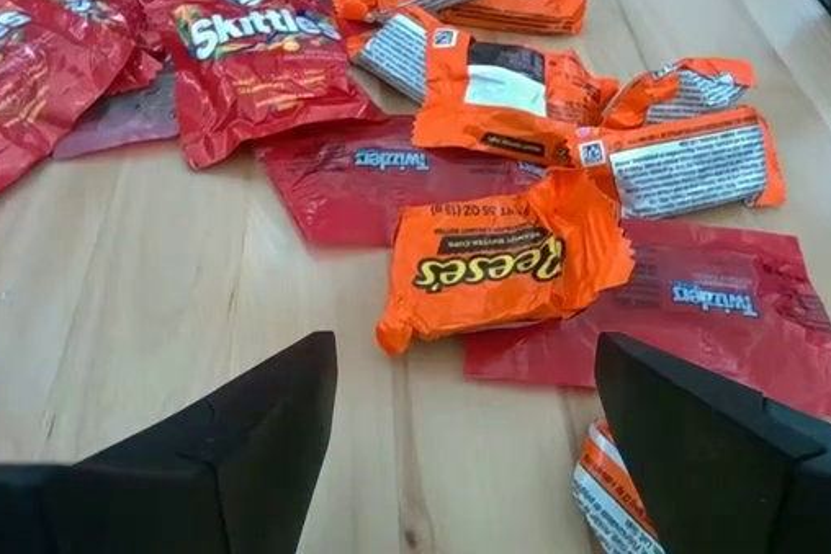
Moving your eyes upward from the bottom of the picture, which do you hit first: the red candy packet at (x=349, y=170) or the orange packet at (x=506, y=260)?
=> the orange packet
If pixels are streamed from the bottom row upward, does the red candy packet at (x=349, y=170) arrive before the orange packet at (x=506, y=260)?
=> no
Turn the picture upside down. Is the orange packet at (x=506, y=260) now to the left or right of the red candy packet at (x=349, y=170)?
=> left
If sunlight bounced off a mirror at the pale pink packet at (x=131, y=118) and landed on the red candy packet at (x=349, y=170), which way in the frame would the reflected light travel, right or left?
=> right
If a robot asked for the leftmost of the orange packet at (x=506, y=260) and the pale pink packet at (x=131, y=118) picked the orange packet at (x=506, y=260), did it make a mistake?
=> yes
